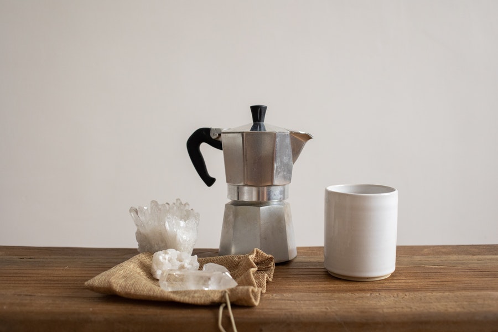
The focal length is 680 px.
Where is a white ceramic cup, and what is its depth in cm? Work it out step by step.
Pixel: (360, 231)
Edge pixels: (360, 184), (360, 280)
Size in pixels = 280 - 184 = 96 px
True size: about 9.2 cm
Depth = focal length * true size / size in pixels = 680 * 9.2 / 96 = 65.2 cm
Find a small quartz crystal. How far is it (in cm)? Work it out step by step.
Pixel: (197, 279)
Edge pixels: (159, 281), (232, 278)
Size in pixels = sqrt((232 - 159)^2 + (281 - 278)^2) = 73 px
True size: about 6.7 cm
Depth = focal length * true size / size in pixels = 680 * 6.7 / 73 = 62.4 cm
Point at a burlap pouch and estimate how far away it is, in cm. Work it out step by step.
Pixel: (149, 287)
Edge pixels: (84, 284), (272, 277)
Size in pixels = sqrt((272 - 84)^2 + (284 - 277)^2) = 188 px
True size: about 17.0 cm
Depth = focal length * true size / size in pixels = 680 * 17.0 / 188 = 61.5 cm
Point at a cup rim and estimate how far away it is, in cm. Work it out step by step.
Pixel: (361, 189)
Edge pixels: (325, 188), (397, 190)
Size in pixels = sqrt((397 - 325)^2 + (190 - 188)^2) = 72 px
True size: about 7.4 cm
Depth = focal length * true size / size in pixels = 680 * 7.4 / 72 = 69.9 cm
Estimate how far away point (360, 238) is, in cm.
64.5
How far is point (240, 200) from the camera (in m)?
0.72
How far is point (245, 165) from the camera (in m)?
0.71
